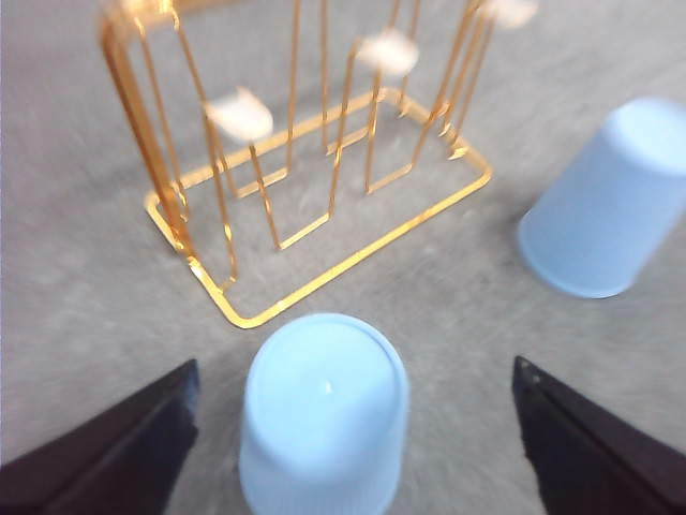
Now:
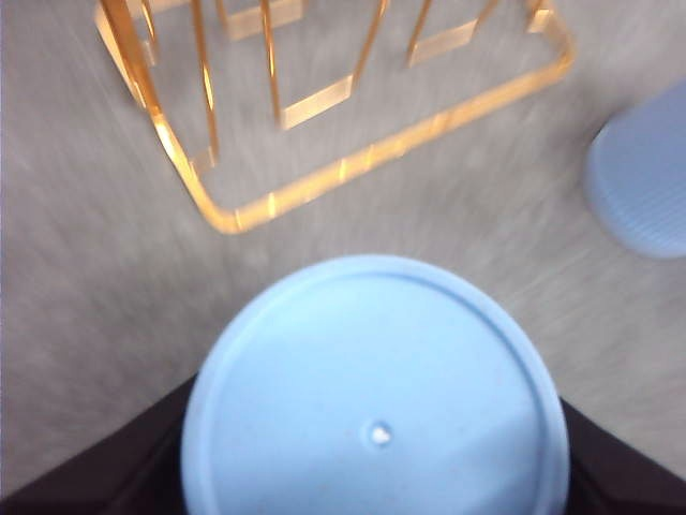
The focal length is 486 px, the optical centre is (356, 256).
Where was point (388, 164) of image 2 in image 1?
[364, 265]
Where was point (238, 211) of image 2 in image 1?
[255, 314]
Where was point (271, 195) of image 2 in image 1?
[279, 301]
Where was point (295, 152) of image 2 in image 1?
[293, 268]
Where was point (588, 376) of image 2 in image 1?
hidden
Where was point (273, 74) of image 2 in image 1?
[272, 220]
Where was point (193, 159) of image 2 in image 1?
[221, 285]
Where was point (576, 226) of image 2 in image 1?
[519, 287]
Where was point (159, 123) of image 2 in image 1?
[194, 266]
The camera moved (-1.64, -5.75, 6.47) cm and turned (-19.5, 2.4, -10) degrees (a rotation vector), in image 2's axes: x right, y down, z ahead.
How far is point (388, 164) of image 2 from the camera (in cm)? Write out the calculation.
In image 1: (364, 265)
Lens distortion: small
With the camera's turn undone = (364, 265) rotated by (19.5, -2.4, 10) degrees = (357, 94)
Shift in y = 94 - 164 = -70 px
Pixels from centre = 94 - 256 = -162 px
Depth = (focal length * move down - pixels from centre * move ahead) / shift = (486 * (-5.75) - (-162) * 6.47) / (-70) = (-2794.5 - (-1048.14)) / (-70) = -1746.36 / (-70) = 24.9 cm
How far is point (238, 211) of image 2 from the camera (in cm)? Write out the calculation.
In image 1: (255, 314)
Lens distortion: small
With the camera's turn undone = (255, 314) rotated by (19.5, -2.4, 10) degrees = (237, 126)
Shift in y = 126 - 211 = -85 px
Pixels from centre = 126 - 256 = -130 px
Depth = (focal length * move down - pixels from centre * move ahead) / shift = (486 * (-5.75) - (-130) * 6.47) / (-85) = (-2794.5 - (-841.1)) / (-85) = -1953.4 / (-85) = 23.0 cm
